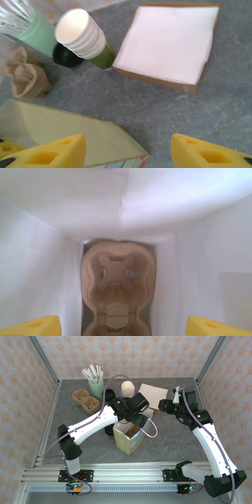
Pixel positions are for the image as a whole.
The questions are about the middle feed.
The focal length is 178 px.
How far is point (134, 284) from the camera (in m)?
0.277
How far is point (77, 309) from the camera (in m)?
0.231
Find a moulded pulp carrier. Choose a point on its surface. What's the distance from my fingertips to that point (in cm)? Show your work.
Where the fingertips would meet: at (123, 323), depth ≈ 9.4 cm
Moulded pulp carrier: at (117, 280), depth ≈ 28.0 cm
Forward = object depth − fingertip depth = 28.0 − 9.4 = 18.6 cm
Right of the fingertips ≈ -0.6 cm
Down from the fingertips ≈ 0.0 cm
Total distance = √(forward² + right² + down²) = √(18.6² + (-0.6)² + 0.0²) = 18.6 cm
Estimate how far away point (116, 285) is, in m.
0.280
